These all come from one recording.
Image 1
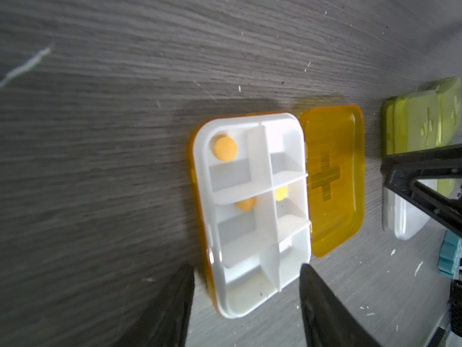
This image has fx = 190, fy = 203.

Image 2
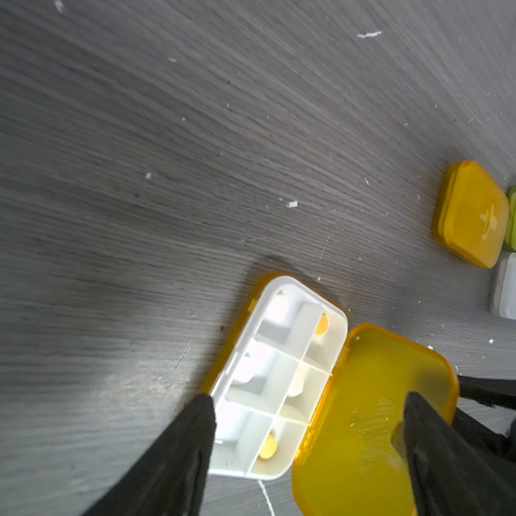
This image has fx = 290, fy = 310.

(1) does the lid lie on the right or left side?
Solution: right
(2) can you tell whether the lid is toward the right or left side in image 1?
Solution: right
